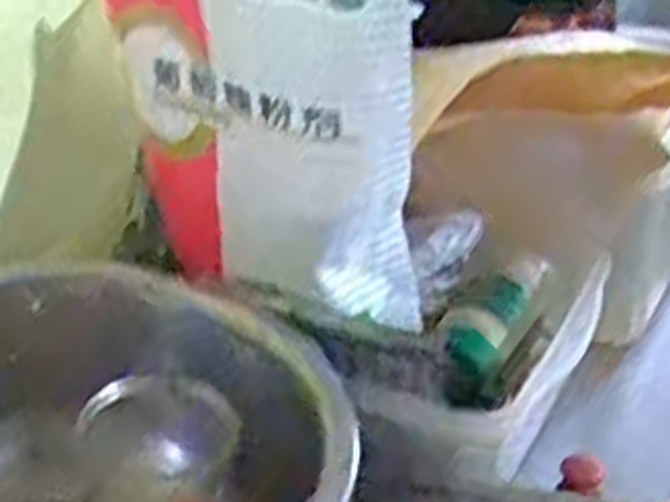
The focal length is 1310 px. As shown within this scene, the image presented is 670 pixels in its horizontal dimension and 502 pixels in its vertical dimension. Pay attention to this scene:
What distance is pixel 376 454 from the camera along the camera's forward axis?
22.27 inches

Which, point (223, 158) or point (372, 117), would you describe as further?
point (223, 158)

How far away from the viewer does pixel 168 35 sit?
0.537 m

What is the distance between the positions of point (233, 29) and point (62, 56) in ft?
0.722

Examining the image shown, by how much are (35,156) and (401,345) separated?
0.277 meters

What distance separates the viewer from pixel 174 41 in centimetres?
53.6

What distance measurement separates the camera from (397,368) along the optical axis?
53.9cm

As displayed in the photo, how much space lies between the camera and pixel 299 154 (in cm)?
51.3

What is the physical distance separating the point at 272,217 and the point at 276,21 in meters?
0.089

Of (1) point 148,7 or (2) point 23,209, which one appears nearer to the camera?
(1) point 148,7

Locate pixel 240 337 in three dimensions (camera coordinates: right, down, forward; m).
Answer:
(-0.038, 0.035, 0.527)

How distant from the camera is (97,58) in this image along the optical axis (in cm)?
68.1

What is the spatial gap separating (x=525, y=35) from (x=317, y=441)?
22.4cm

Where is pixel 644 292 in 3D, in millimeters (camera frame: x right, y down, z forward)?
(156, 21, 678)

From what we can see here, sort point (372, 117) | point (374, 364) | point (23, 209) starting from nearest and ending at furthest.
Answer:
1. point (372, 117)
2. point (374, 364)
3. point (23, 209)

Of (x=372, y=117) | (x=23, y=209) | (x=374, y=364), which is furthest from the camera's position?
(x=23, y=209)

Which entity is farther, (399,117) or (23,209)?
(23,209)

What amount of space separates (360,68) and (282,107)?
4.1 centimetres

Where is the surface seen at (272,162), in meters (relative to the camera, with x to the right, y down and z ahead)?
(-0.025, -0.035, 0.524)

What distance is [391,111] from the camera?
0.497 meters

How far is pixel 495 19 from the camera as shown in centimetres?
63.2

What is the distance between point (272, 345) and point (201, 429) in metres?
0.044

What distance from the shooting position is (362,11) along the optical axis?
0.467m
